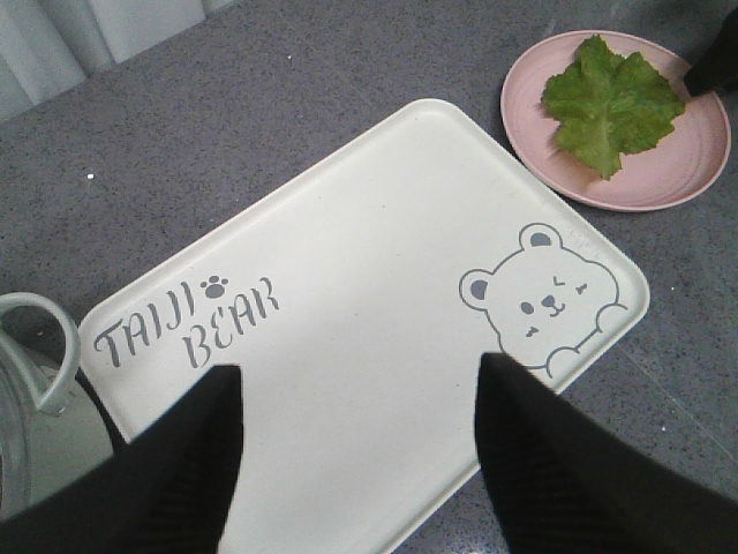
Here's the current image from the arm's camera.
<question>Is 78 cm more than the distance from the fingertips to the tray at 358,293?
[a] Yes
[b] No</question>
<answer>[a]</answer>
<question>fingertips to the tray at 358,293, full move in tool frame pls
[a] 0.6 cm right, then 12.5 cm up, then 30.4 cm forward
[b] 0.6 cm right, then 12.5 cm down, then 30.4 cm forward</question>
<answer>[b]</answer>
